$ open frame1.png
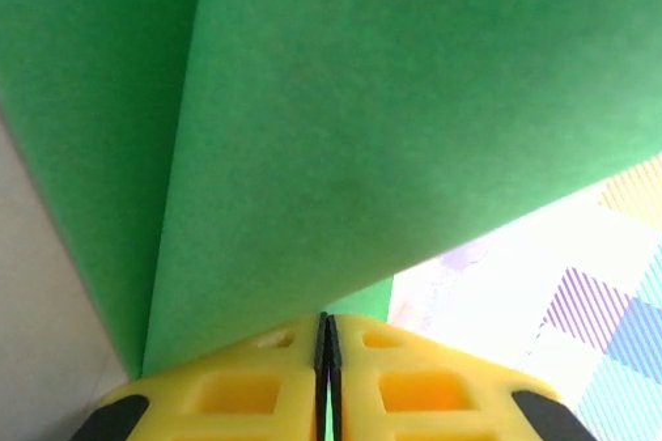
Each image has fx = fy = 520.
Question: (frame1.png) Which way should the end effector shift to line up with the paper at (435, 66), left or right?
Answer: right

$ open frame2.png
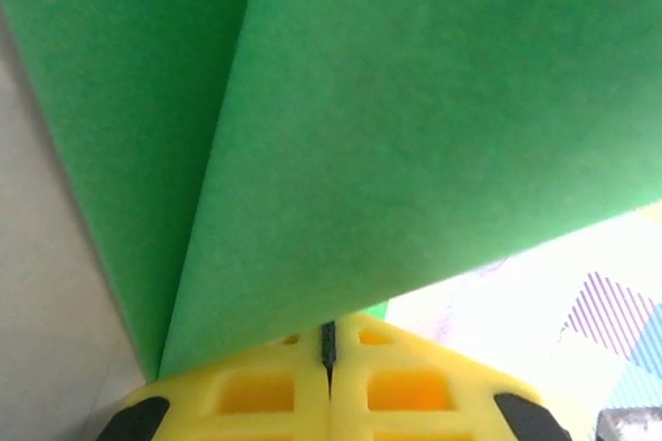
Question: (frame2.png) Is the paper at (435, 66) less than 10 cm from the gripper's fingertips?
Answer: Yes.

